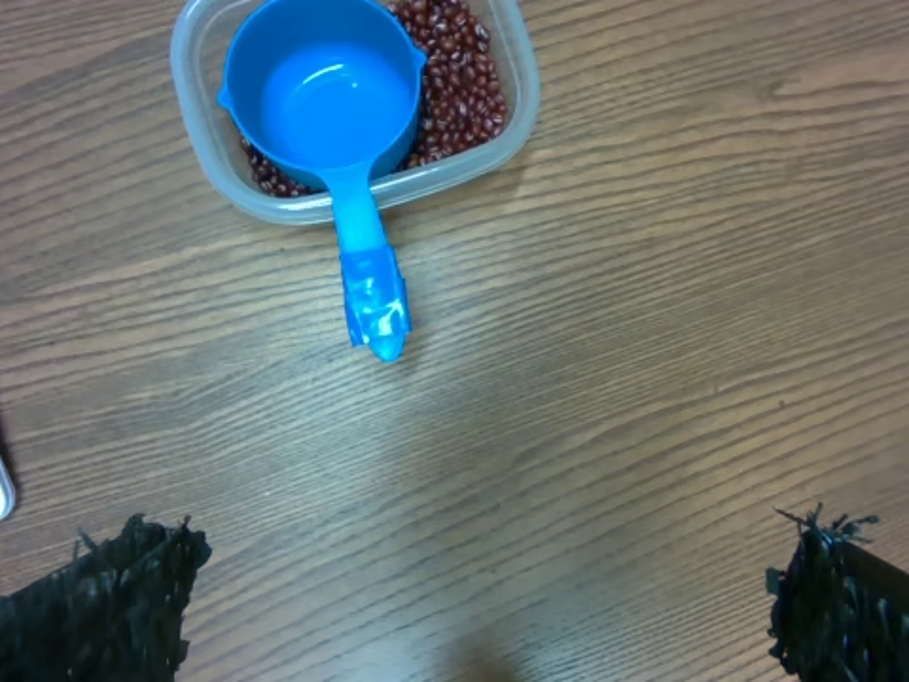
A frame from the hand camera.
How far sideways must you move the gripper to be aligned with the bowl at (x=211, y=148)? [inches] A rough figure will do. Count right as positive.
-5
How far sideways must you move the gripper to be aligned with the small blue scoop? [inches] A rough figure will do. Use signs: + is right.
-4
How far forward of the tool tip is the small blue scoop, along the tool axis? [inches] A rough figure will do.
11
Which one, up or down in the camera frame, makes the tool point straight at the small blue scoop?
up
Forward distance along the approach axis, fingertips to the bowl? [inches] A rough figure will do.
8
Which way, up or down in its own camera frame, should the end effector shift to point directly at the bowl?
up
